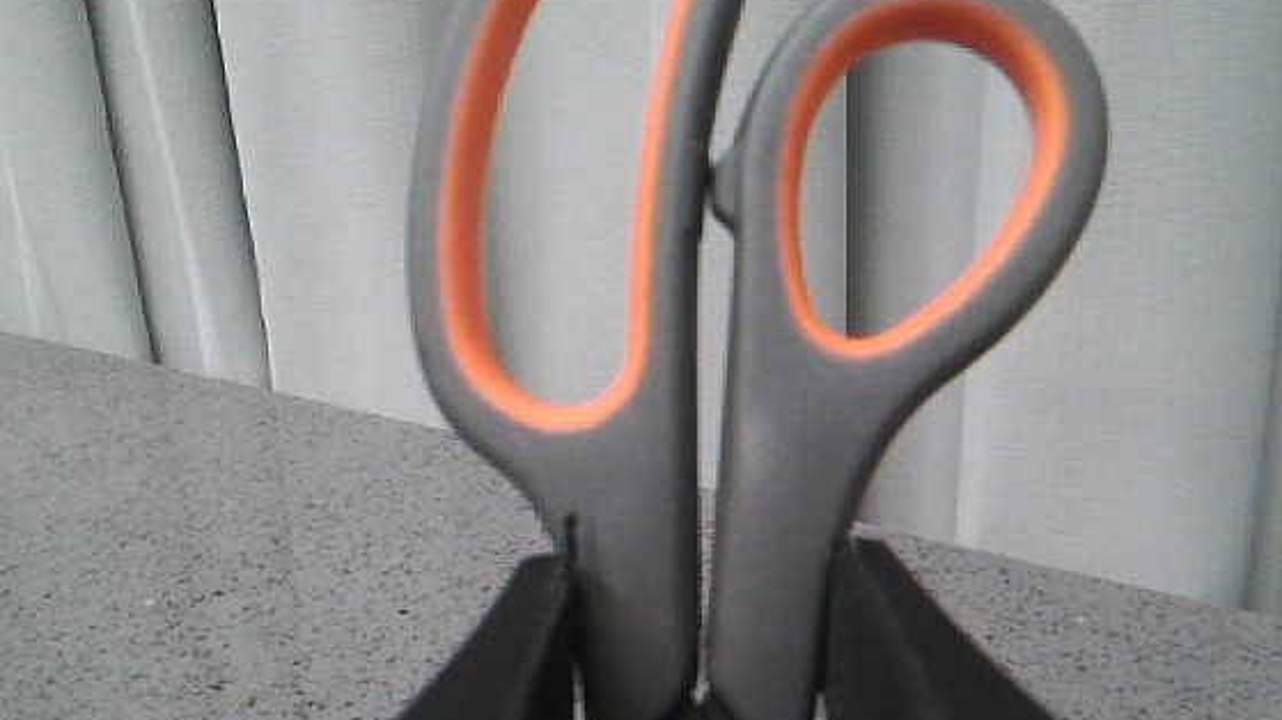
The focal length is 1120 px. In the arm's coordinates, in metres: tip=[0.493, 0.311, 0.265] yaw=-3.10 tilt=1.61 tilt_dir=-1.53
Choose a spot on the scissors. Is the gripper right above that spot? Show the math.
Scissors: at (700, 707)
Where the gripper would land: (712, 632)
Gap right in the image ≈ 0.000 m
Gap up in the image ≈ -0.011 m
Image right, in the arm's axes = (cos(yaw), sin(yaw)) = (cos(-3.10), sin(-3.10)) = (-0.999, -0.042)
Image up, in the arm's axes = (-sin(yaw), cos(yaw)) = (0.042, -0.999)
Move = gap right × image right + gap up × image up = 0.000 × (-0.999, -0.042) + (-0.011) × (0.042, -0.999) = (0.000, 0.011) m
Target = tip + move = (0.493, 0.311) + (0.000, 0.011) = (0.493, 0.322) m
Distance to move = √(0.000² + 0.011²) = 0.011 m
Lined up (within 0.02 m)? 0.011 < 0.02, so yes
